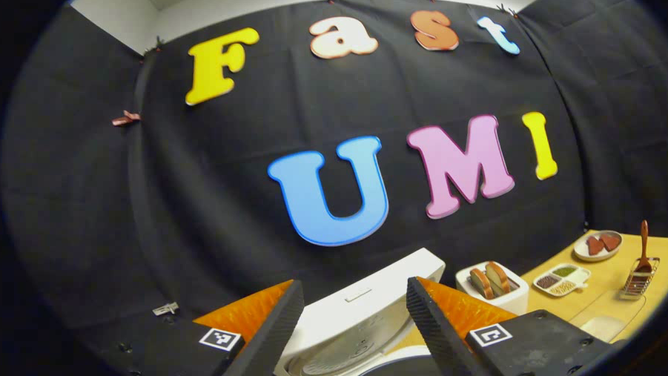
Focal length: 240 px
Q1. Check: the point at column 427, row 242 nearer than 0.9 metres to camera?
A. No
B. Yes
A1. B

Q2. How far off is the point at column 199, row 245 from whoever took this picture?
A. 0.87 metres
B. 0.61 metres
C. 0.43 metres
A2. B

Q3. Depth estimate for the point at column 351, row 151, please.
A. 2.30 metres
B. 0.65 metres
C. 1.22 metres
A3. B

Q4. Would the point at column 287, row 145 be more than 0.8 metres from the camera in this shot?
A. Yes
B. No
A4. B

Q5. What distance separates the point at column 293, row 104 from the camera?
A. 0.40 metres
B. 0.65 metres
A5. B

Q6. How much distance separates the camera from the point at column 377, row 32?
A. 0.68 metres
B. 0.40 metres
C. 0.24 metres
D. 1.14 metres
A6. A

Q7. Looking at this photo, what's the depth of the point at column 368, row 12?
A. 0.16 metres
B. 0.42 metres
C. 0.68 metres
D. 0.26 metres
A7. C

Q8. The point at column 377, row 32 from the point at column 368, row 12, distance?
A. 0.14 metres
B. 0.29 metres
A8. A

